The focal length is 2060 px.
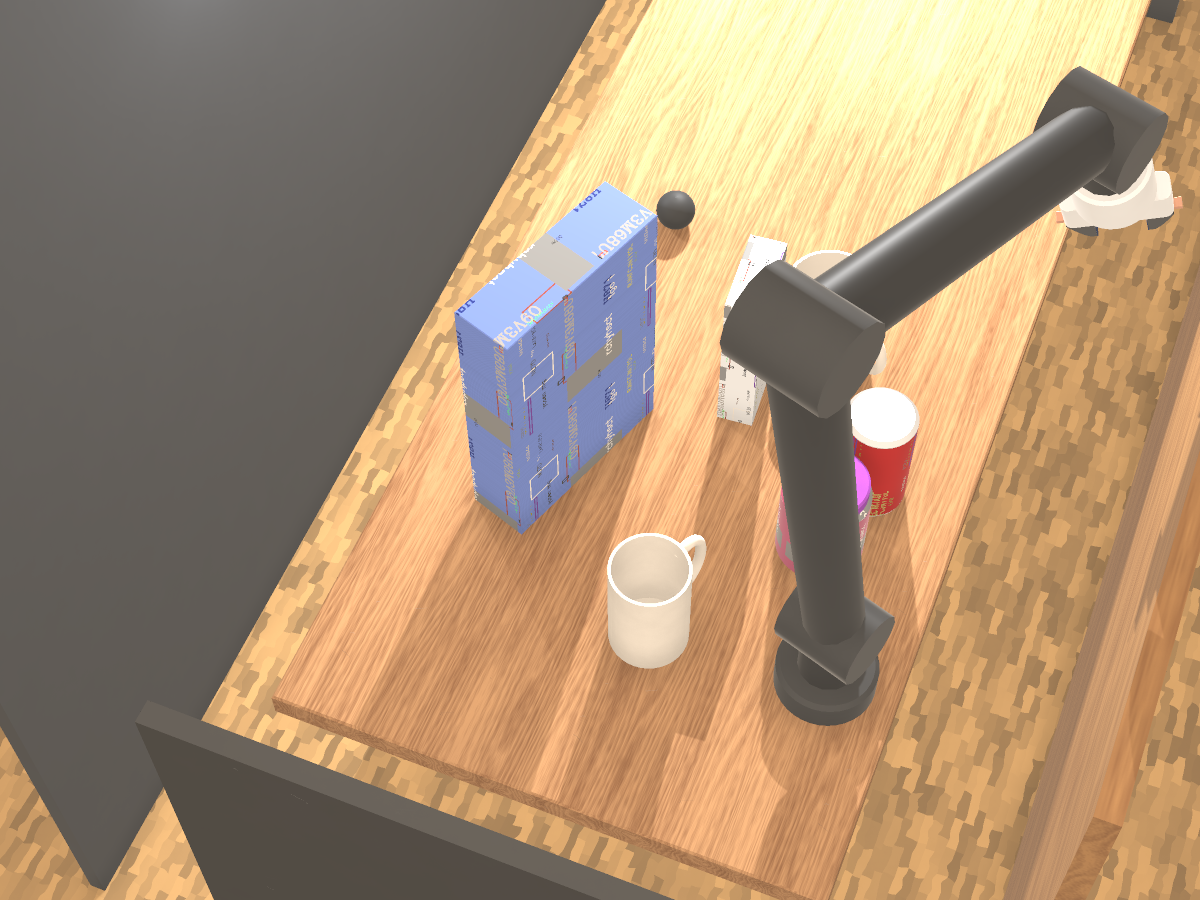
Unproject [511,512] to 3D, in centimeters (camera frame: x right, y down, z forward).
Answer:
(-8.1, 5.7, 188.5)

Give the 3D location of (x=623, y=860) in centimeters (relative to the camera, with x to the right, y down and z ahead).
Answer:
(2.9, 50.5, 252.6)

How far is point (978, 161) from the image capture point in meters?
2.15

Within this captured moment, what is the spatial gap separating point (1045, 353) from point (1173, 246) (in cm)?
29.0

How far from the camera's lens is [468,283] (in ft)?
9.93

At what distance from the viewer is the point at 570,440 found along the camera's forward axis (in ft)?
6.13

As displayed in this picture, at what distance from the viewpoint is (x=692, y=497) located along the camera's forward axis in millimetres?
1925

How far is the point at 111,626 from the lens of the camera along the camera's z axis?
7.497 ft

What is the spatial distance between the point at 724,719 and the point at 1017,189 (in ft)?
1.94

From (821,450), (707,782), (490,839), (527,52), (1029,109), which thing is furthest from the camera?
(527,52)

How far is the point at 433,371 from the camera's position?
9.644 feet

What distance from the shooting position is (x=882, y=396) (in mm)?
1838

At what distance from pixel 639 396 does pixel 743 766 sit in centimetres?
37.3

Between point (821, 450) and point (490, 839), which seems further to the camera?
point (490, 839)

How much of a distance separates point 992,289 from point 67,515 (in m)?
0.96

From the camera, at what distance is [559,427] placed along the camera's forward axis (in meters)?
1.83

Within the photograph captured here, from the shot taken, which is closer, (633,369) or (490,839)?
(490,839)

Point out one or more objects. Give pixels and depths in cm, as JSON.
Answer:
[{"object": "ball", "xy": [675, 209], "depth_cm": 207.4}, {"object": "mug", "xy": [651, 581], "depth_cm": 183.7}]
